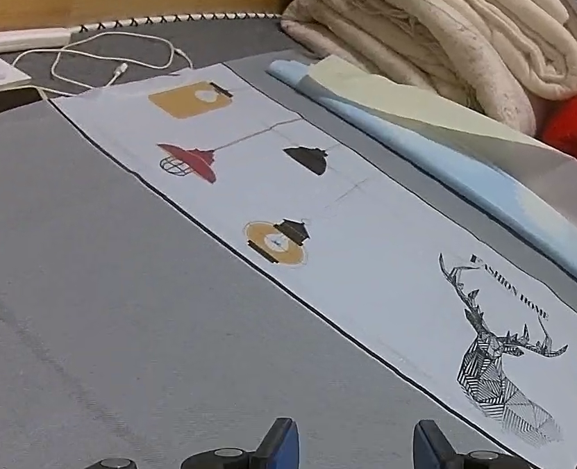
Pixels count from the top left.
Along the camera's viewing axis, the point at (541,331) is 0.56 meters out.
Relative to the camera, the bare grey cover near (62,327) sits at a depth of 0.33 meters.
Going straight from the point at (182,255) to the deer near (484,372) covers 0.30 meters.
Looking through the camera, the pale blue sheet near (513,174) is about 0.81 meters away.
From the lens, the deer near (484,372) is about 0.46 meters away.
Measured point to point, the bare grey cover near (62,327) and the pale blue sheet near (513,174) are 0.74 meters apart.
